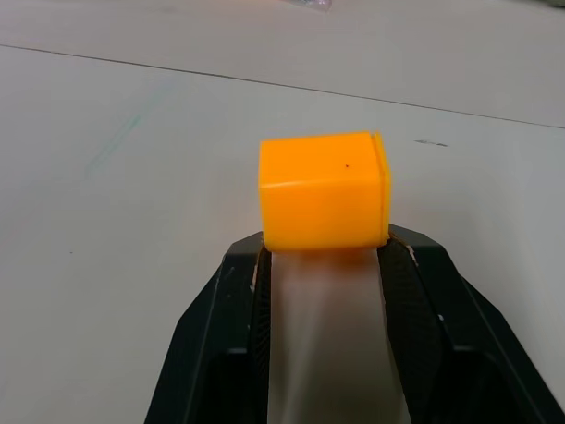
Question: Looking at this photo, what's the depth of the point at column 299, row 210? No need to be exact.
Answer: 0.08 m

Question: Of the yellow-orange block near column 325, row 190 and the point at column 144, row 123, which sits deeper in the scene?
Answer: the point at column 144, row 123

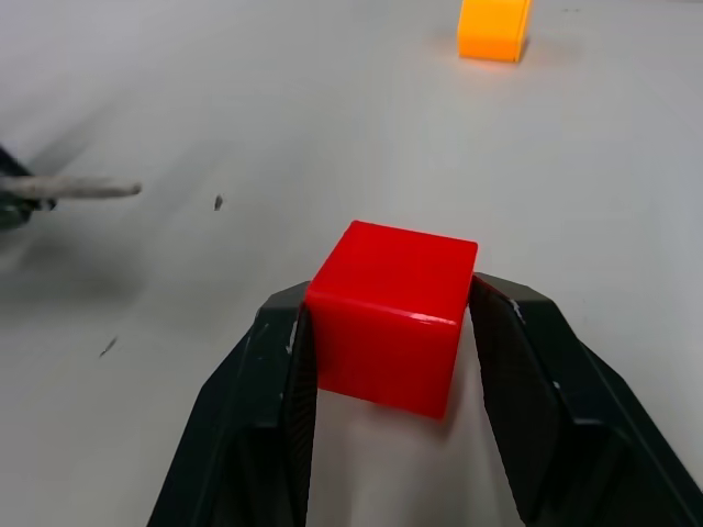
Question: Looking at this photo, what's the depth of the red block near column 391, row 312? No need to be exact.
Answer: 0.08 m

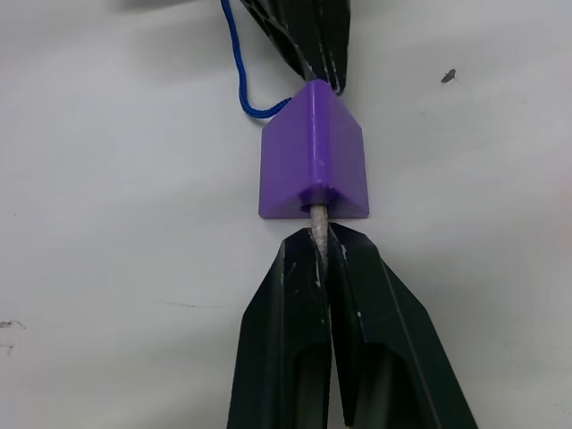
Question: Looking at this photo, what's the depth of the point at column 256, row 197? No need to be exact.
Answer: 0.11 m

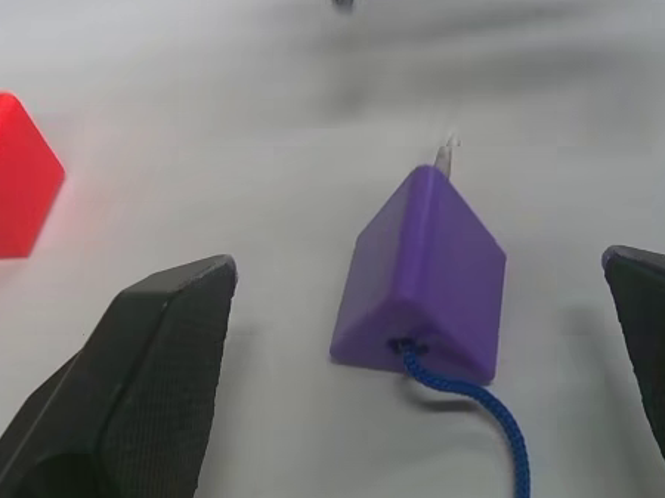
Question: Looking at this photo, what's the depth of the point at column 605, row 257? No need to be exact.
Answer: 0.10 m

